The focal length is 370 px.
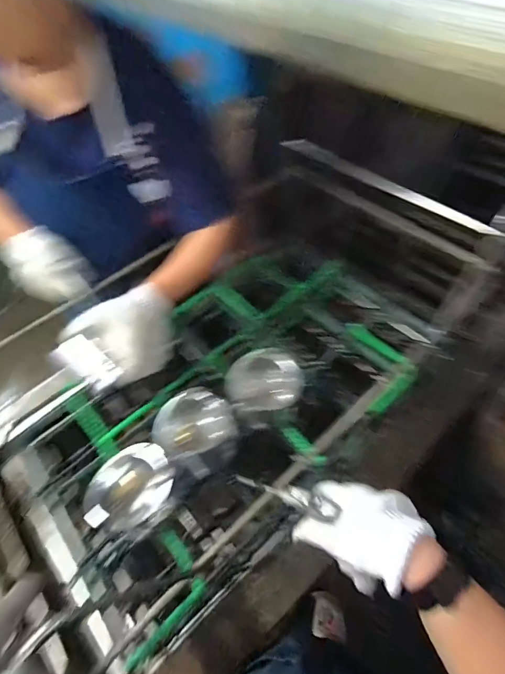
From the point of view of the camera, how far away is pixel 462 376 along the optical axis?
0.763 m

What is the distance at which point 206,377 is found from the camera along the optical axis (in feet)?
2.503

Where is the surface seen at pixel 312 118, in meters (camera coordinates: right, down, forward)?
(0.139, -0.493, 0.848)

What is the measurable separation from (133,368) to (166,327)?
0.279 ft

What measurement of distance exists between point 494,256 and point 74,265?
0.810 meters

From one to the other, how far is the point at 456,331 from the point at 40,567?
35.44 inches

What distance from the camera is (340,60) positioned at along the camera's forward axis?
77.1cm

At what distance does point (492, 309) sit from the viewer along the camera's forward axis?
0.727 metres

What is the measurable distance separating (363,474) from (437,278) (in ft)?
1.505

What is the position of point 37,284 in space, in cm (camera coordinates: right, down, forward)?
(-37.2, -8.9, 65.6)

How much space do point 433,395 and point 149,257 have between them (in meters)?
0.677

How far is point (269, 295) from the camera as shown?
3.153 ft

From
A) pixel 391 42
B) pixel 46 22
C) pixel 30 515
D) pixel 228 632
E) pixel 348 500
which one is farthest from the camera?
pixel 391 42

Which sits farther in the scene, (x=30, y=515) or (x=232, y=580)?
(x=30, y=515)

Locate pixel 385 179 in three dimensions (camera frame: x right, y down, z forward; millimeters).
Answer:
(307, -357, 841)

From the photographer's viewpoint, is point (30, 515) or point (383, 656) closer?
point (383, 656)

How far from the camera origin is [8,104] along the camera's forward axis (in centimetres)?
57.0

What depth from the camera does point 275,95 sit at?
2.680ft

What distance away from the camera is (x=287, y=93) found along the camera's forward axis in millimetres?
816

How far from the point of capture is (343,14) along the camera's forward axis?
0.717 meters

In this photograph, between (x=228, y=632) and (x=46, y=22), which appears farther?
(x=228, y=632)

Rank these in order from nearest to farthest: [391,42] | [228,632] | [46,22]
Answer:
1. [46,22]
2. [228,632]
3. [391,42]

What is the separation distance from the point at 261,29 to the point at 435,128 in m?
0.403
